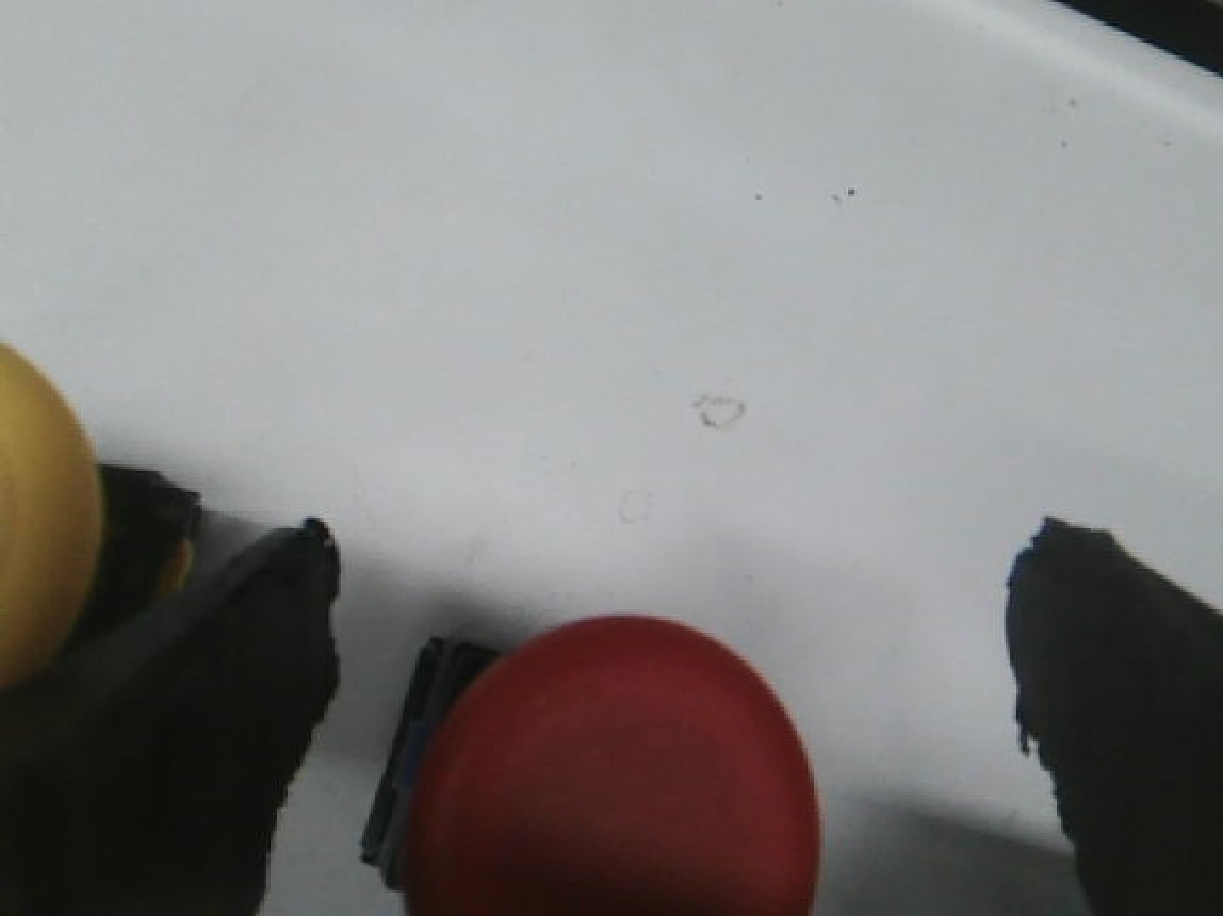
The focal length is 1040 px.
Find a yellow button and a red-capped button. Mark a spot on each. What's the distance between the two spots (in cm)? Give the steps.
Yellow button: pixel (50, 478), depth ≈ 9.0 cm
Red-capped button: pixel (623, 767), depth ≈ 9.7 cm
Gap across the image ≈ 5.6 cm
Depth gap = 9.7 − 9.0 = 0.7 cm
Distance = √(gap across the image² + depth gap²) = √(5.6² + 0.7²) = 5.6 cm
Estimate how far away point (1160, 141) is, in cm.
23.9
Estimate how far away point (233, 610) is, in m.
0.088
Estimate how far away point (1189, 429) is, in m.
0.219
